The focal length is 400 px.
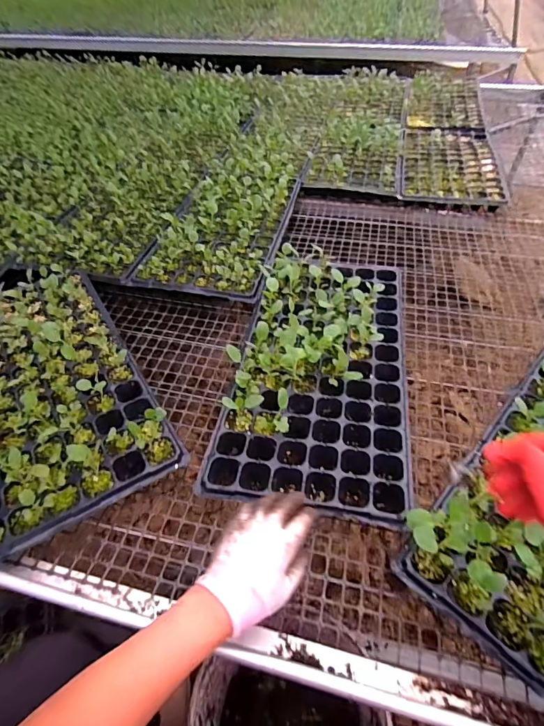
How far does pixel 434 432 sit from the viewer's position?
1024 millimetres

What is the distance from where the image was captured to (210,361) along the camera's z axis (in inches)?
28.43

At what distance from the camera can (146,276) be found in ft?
2.665

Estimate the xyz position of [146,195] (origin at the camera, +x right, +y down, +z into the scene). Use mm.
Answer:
(-323, -432, 1024)

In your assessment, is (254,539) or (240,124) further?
(240,124)

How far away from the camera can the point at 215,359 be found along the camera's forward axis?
0.724 meters

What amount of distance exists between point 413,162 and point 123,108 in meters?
1.028

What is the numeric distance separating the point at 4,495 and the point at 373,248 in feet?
2.774

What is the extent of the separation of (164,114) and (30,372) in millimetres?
1113

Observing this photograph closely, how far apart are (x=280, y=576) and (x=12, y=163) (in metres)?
1.326

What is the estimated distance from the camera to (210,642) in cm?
36.0

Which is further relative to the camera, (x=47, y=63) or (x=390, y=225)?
(x=47, y=63)

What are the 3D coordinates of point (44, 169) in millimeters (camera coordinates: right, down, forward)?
(-634, -541, 1107)

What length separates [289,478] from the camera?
1.742 feet

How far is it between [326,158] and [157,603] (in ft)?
3.817

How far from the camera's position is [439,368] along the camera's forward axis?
1.138 metres

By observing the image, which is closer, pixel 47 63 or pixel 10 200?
pixel 10 200

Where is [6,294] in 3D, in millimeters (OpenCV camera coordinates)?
(-492, -127, 735)

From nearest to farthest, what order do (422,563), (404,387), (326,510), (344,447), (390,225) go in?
(422,563) < (326,510) < (344,447) < (404,387) < (390,225)

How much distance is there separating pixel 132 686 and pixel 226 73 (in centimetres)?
192.0

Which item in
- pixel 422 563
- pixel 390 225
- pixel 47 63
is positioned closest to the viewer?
pixel 422 563

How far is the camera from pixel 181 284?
0.809 metres

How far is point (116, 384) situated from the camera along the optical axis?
63.4 cm
